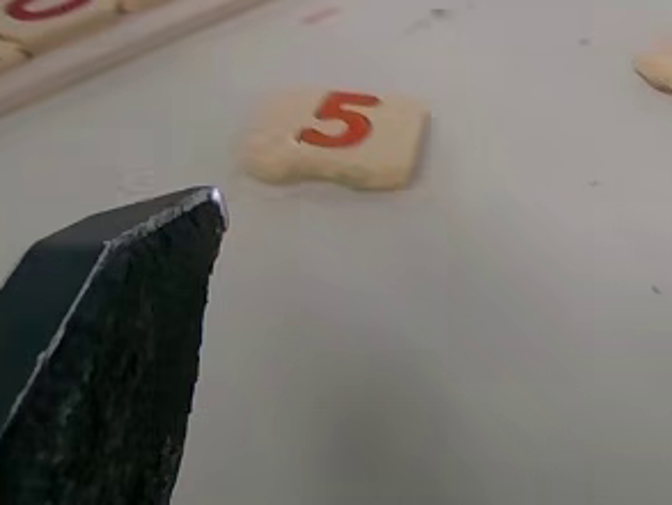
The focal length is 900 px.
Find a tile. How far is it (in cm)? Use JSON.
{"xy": [358, 141], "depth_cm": 18.8}
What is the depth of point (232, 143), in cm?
19.1
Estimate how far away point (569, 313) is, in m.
0.16
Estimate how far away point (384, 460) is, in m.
0.13
